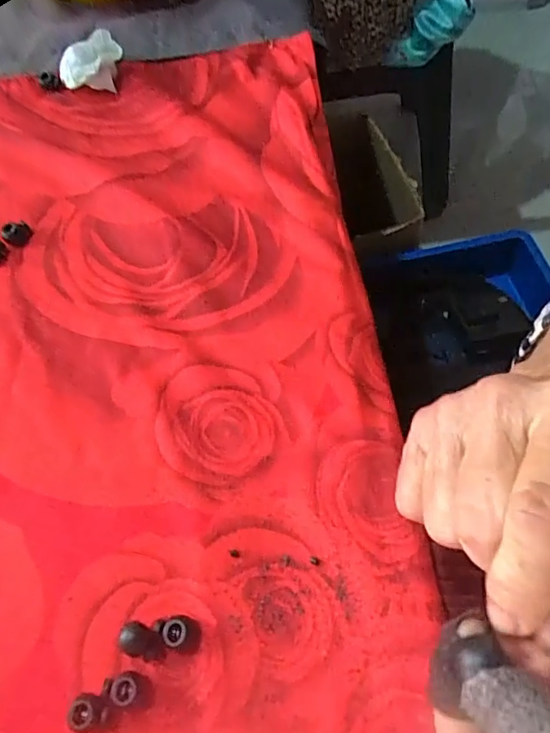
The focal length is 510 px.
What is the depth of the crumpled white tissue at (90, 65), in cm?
44.8
